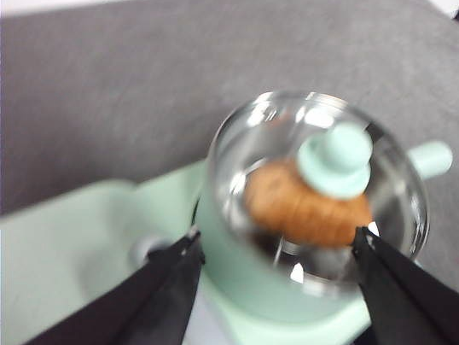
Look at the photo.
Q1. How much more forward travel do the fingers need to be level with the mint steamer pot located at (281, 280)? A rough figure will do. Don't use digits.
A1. seven centimetres

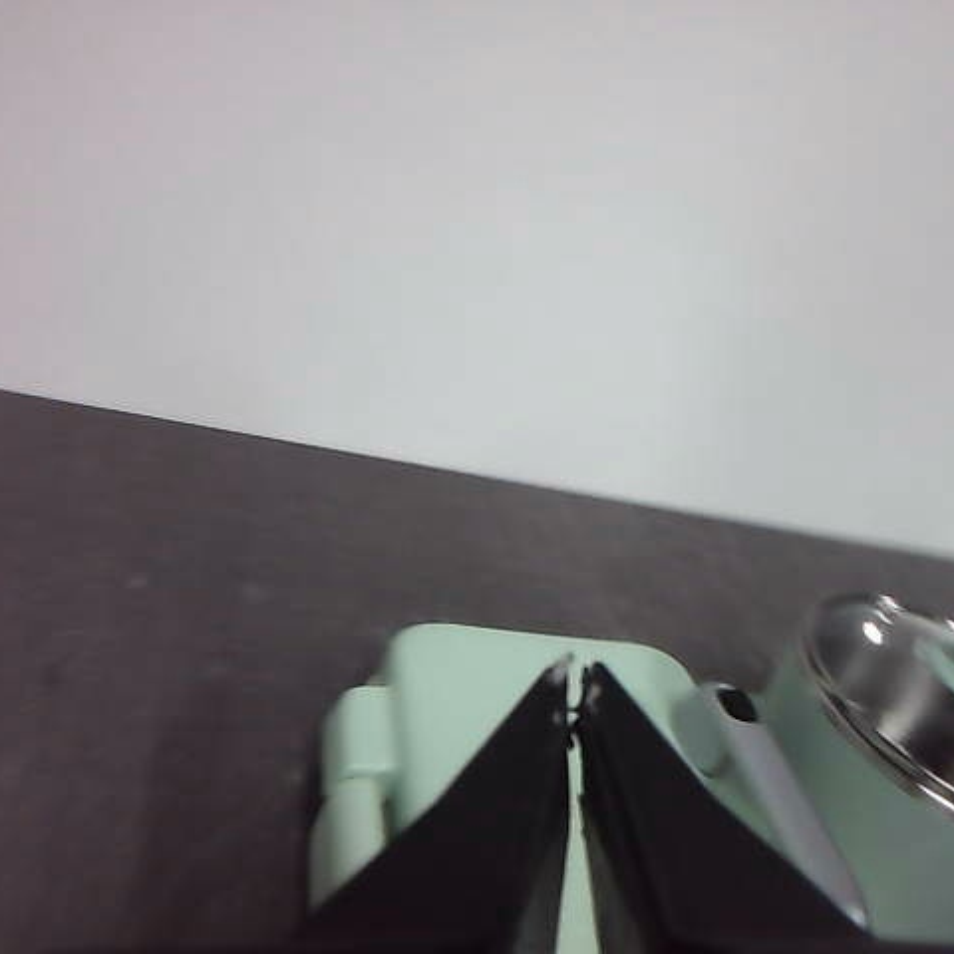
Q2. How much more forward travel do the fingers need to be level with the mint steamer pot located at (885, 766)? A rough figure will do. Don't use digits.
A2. twenty-one centimetres

